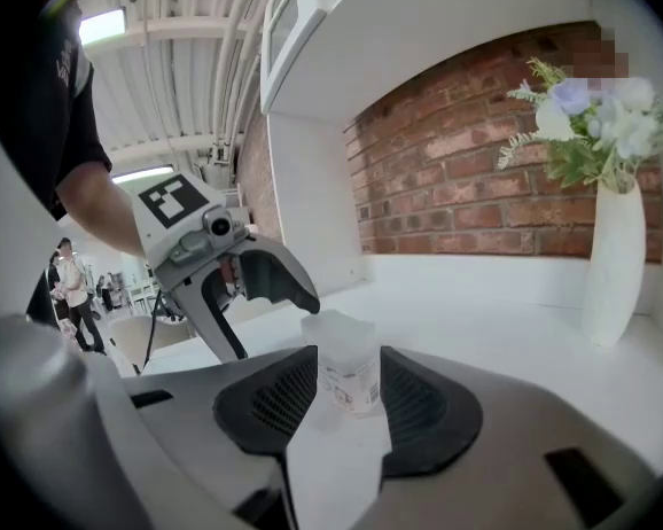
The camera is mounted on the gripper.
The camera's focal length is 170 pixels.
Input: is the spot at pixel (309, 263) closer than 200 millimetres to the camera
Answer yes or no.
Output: No.
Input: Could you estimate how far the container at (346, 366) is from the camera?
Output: 116 millimetres.
